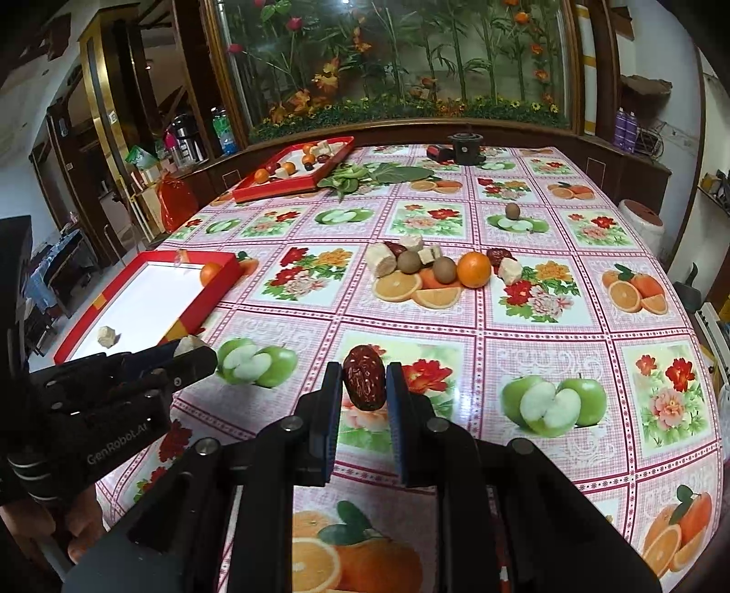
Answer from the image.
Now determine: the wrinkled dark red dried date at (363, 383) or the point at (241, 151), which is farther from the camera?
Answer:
point at (241, 151)
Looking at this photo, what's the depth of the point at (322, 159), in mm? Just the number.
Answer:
548
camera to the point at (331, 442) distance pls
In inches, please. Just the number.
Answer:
2.9
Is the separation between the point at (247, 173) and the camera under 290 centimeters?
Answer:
yes
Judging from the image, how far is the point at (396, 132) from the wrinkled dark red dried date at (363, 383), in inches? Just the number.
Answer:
48.1
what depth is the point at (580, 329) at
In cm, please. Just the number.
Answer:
17.3
